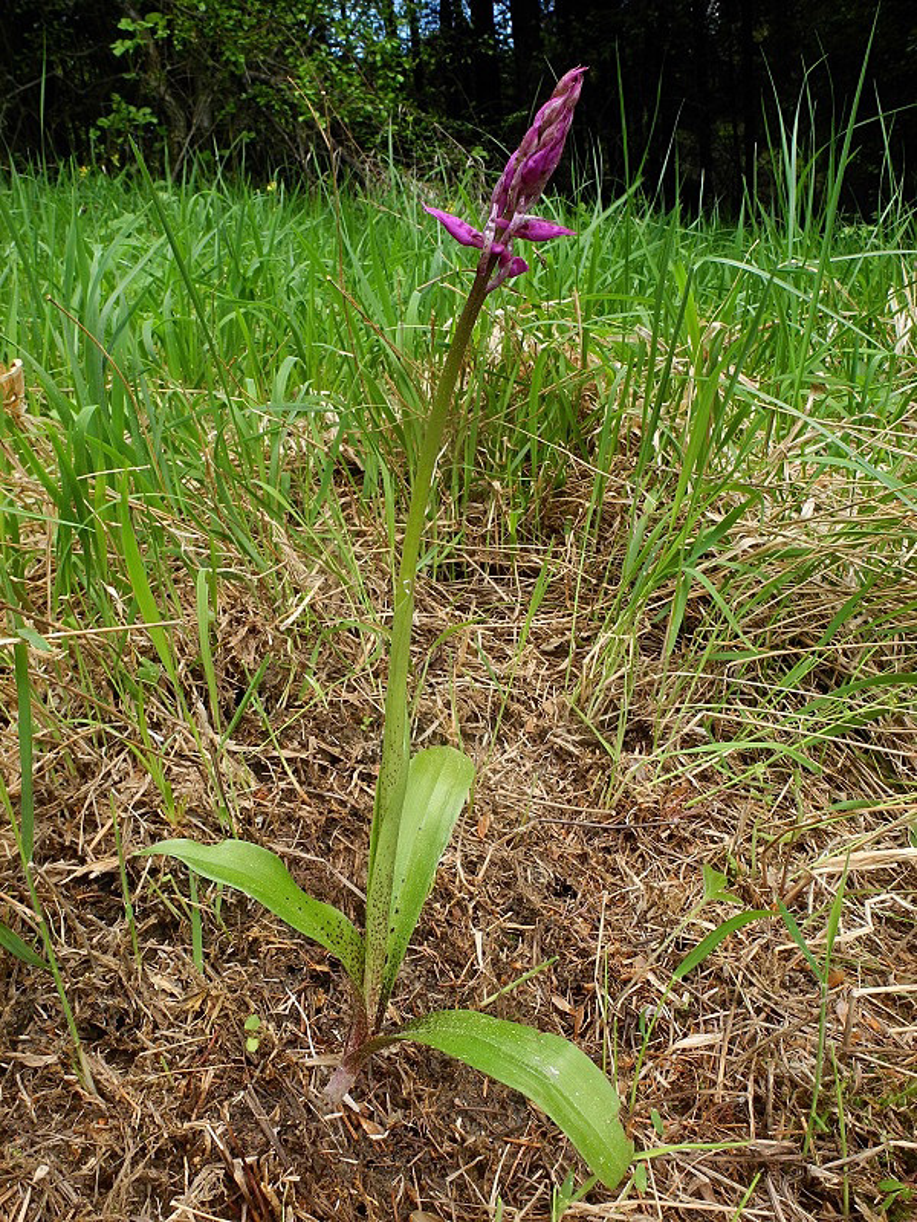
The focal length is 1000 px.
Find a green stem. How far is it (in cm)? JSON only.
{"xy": [401, 662], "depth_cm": 27.9}
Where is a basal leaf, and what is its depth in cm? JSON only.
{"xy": [422, 842], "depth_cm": 32.4}
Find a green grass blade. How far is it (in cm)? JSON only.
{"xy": [25, 747], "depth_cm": 27.1}
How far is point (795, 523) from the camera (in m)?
0.412
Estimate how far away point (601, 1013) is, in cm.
32.9
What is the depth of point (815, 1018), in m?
0.328
